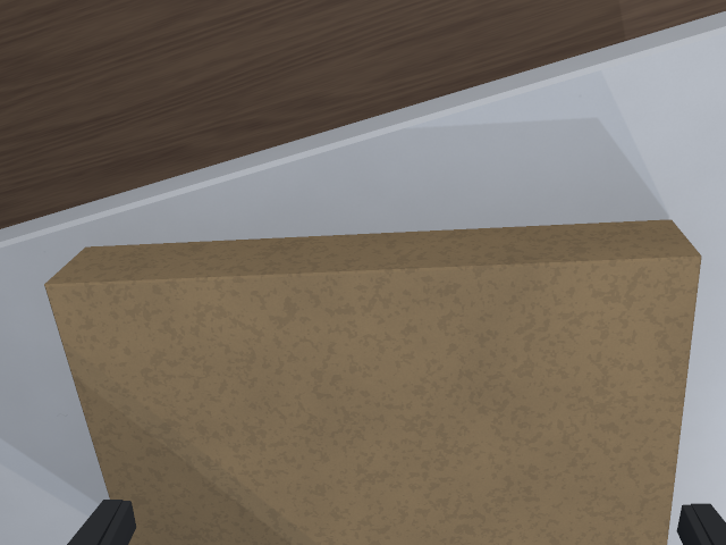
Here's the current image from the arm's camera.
Between the spot at pixel [668, 39] and the spot at pixel [685, 494], the one closer to the camera is the spot at pixel [668, 39].
Measured from the camera, the closer of the box at [388, 384] and the spot at pixel [633, 24] is the box at [388, 384].
Relative to the camera, the spot at pixel [523, 175] sits at a depth of 0.281 metres.
Judging by eye, the spot at pixel [425, 128] is 0.277 metres from the camera.
The spot at pixel [194, 60] has a depth from the camera of 0.999 metres.
From where the picture was taken, the spot at pixel [568, 7] is about 0.925 metres away.
